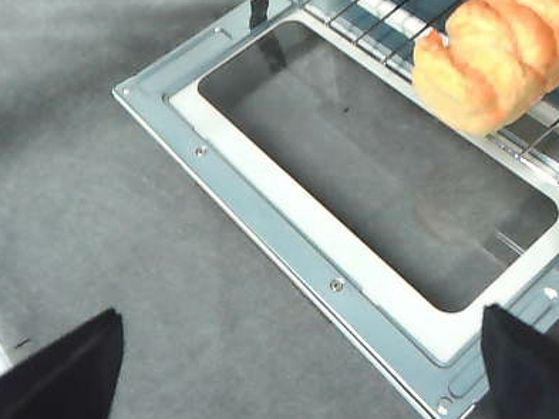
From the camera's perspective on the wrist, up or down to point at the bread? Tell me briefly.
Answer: Move the hand up.
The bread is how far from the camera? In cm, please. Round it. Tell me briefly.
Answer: It's 29 cm away.
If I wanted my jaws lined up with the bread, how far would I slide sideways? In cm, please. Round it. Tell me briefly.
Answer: About 10 cm to the right.
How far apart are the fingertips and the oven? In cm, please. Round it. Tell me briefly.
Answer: Estimated at 27 cm.
